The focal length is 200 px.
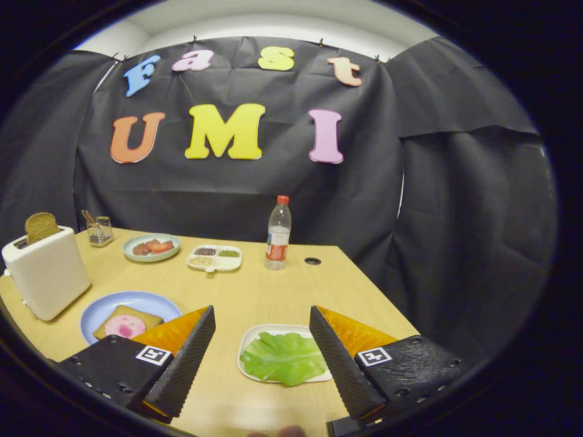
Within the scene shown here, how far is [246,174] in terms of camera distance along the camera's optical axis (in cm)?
83.0

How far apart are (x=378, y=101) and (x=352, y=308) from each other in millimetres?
1102

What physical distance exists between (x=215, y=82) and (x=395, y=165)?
40.73 inches

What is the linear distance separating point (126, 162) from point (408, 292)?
158.8 cm

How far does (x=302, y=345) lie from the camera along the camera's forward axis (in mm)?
248

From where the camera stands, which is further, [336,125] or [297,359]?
[336,125]

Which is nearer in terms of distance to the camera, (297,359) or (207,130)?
(297,359)

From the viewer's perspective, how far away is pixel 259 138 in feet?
2.65

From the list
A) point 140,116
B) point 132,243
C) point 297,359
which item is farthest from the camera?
point 140,116

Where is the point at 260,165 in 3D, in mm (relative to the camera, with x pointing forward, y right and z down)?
(832, -132, -271)

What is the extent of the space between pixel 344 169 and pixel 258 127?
461 millimetres

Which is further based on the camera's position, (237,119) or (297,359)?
(237,119)

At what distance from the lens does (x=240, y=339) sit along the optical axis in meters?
0.26

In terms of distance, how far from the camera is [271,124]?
2.623 feet

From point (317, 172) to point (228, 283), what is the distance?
672 mm

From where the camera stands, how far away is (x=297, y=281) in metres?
0.49

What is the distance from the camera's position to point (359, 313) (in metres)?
0.36

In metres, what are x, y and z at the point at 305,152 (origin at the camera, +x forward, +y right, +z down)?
(0.845, 0.067, -0.343)

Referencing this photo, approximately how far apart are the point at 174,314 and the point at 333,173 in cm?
86.8

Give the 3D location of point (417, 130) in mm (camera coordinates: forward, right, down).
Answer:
(704, 632, -492)

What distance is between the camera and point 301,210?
90.7 cm

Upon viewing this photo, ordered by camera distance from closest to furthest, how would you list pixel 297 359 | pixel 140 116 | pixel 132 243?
pixel 297 359
pixel 132 243
pixel 140 116

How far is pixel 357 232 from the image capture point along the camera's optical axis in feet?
3.13
